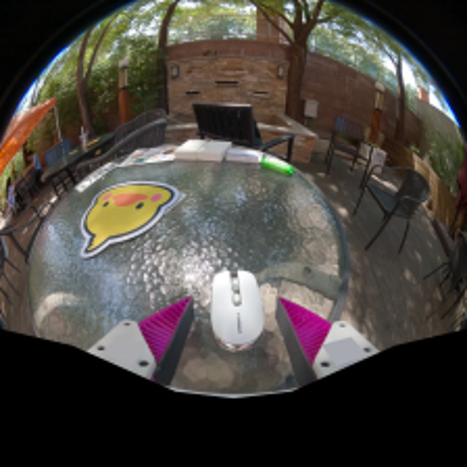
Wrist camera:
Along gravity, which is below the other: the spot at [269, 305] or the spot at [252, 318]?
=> the spot at [269, 305]
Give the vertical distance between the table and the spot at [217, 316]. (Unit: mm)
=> 21 mm
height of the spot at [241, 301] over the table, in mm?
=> 22 mm
